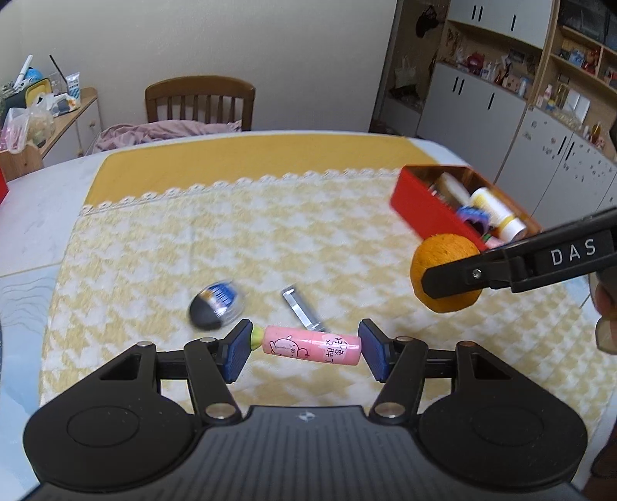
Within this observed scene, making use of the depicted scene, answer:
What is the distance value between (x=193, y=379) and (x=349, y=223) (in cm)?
31.5

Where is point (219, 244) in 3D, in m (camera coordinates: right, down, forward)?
(-0.095, -0.013, 0.307)

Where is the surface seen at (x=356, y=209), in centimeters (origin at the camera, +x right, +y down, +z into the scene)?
(6.9, -6.5, 39.0)

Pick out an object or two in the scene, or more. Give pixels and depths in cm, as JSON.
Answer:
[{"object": "metal nail clipper", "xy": [303, 308], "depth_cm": 26.0}, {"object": "wooden chair", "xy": [200, 86], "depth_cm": 88.5}, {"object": "green cap", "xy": [257, 337], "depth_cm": 14.5}]

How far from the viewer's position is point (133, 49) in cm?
71.7

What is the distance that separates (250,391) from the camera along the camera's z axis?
0.658 feet

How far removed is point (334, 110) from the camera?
1.259 metres

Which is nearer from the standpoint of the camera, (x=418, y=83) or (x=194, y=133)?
(x=194, y=133)

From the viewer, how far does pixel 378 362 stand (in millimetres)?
106

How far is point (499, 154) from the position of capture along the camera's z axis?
1751 millimetres

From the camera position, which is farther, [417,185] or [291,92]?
[291,92]

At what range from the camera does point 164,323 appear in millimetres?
229

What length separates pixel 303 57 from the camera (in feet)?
3.337

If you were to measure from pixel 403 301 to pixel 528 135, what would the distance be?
2.102 metres

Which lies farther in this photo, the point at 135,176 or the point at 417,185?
the point at 135,176

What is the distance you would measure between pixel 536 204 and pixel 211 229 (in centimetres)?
217.0

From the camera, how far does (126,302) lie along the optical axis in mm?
235

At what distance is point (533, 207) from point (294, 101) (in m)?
1.777
